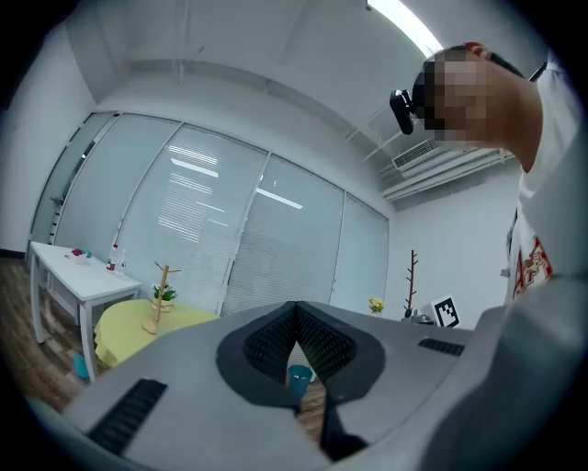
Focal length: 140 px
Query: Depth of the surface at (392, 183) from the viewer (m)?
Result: 2.250 m
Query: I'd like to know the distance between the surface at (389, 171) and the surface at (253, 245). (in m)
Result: 2.705 m
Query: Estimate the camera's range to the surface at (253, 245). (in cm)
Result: 118.8 cm
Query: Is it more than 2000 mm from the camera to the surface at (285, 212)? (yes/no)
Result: no
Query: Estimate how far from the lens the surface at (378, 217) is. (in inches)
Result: 79.8 in
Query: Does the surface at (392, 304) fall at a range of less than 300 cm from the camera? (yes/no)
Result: yes
